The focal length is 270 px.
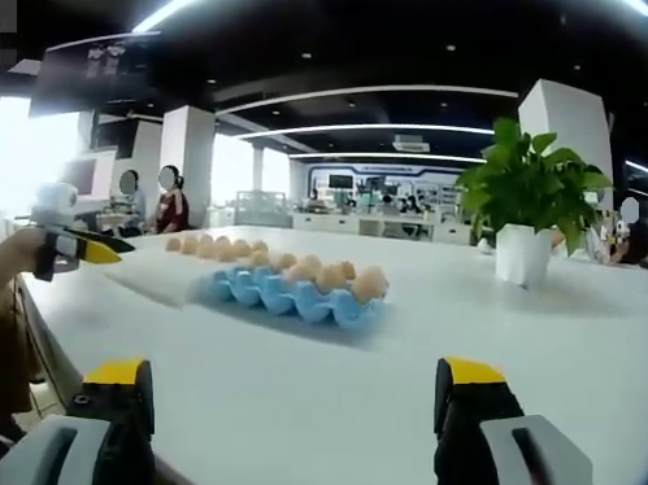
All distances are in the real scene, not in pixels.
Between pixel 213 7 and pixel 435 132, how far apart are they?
4715 millimetres

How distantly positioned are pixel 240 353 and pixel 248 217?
7.965ft

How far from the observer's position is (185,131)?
12.421 ft

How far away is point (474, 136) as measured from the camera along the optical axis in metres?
4.820

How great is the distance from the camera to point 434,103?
372.5 cm

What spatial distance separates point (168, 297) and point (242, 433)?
0.279m

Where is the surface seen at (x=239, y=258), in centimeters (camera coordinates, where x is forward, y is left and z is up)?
(49.6, 15.8, -3.1)

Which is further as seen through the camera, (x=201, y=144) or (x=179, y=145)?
(x=201, y=144)

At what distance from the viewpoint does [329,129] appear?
16.715 feet

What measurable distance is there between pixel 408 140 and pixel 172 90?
452.1cm

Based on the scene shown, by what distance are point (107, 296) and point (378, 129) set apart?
557.3 cm

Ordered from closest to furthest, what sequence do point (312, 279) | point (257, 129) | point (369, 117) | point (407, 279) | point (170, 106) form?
point (312, 279) → point (407, 279) → point (170, 106) → point (369, 117) → point (257, 129)

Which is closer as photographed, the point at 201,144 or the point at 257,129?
the point at 201,144

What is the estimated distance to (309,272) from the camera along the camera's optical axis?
36.2 cm

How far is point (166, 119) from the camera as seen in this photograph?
12.686 feet

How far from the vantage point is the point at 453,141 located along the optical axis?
5.132m

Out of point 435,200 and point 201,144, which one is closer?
point 201,144

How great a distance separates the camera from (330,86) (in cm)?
350.7

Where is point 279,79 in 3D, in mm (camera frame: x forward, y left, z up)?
(3301, 570, 2275)

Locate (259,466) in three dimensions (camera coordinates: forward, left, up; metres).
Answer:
(0.115, 0.033, -0.129)

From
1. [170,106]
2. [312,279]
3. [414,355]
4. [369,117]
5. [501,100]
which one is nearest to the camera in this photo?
[414,355]

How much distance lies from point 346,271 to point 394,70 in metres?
3.504

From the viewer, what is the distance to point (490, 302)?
39.4 centimetres
